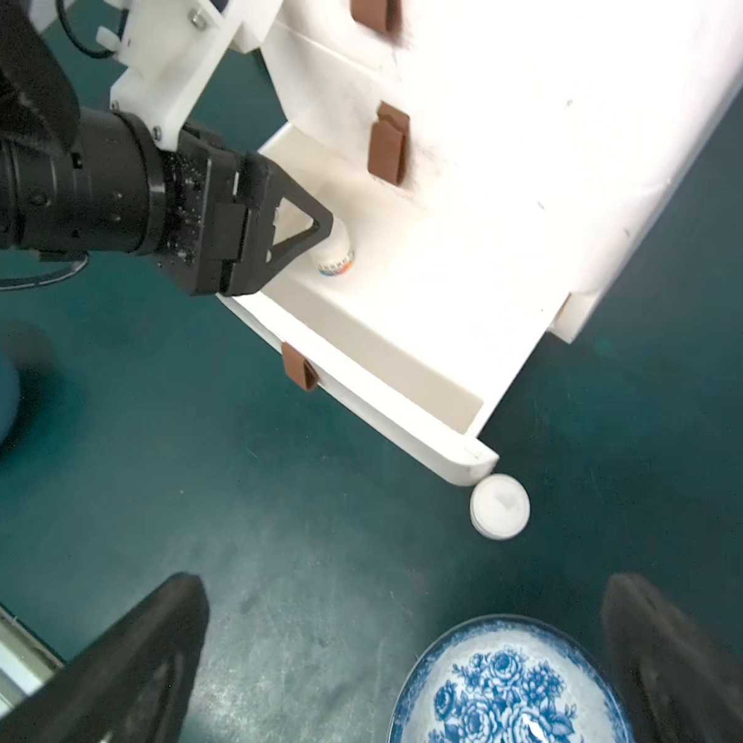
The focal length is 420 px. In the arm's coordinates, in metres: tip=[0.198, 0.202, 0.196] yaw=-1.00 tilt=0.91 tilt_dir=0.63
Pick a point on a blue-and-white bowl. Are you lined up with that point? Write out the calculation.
Blue-and-white bowl: at (506, 682)
Spot straight below the gripper: (416, 589)
Error right in the image: about 0.049 m
Error up in the image: about -0.042 m
Image right, in the arm's axes = (cos(yaw), sin(yaw)) = (cos(-1.00), sin(-1.00)) = (0.540, -0.841)
Image up, in the arm's axes = (-sin(yaw), cos(yaw)) = (0.841, 0.540)
Move = error right * image right + error up * image up = 0.049 * (0.540, -0.841) + (-0.042) * (0.841, 0.540) = (-0.009, -0.064) m
Target = tip + move = (0.198, 0.202) + (-0.009, -0.064) = (0.189, 0.138) m
Length of the move = sqrt((-0.009)^2 + (-0.064)^2) = 0.065 m
Lined up (within 0.02 m)? 0.065 >= 0.02, so no
